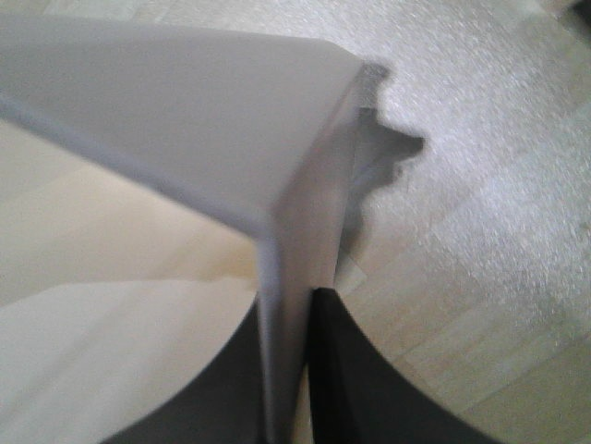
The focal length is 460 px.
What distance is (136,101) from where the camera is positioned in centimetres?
8.5

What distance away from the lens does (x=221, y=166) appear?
0.235ft

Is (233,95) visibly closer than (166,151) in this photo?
No

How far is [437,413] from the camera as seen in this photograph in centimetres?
6.6

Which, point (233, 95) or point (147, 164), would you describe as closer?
point (147, 164)

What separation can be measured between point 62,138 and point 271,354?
51mm

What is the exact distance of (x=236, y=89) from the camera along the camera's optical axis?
10.7 cm

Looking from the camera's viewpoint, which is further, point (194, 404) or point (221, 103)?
point (221, 103)

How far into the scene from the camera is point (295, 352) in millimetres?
106

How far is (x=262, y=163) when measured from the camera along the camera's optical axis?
76mm

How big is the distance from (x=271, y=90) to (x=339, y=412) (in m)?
0.078

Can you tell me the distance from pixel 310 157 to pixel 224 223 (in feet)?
0.095

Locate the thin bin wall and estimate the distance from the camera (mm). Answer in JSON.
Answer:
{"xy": [195, 121], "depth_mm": 85}

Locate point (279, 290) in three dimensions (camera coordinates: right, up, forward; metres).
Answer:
(-0.004, -0.019, 0.100)

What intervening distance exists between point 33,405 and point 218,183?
0.216 m

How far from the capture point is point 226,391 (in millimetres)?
72

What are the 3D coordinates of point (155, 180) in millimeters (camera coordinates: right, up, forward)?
(-20, 4, 65)

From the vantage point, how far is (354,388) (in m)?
0.074
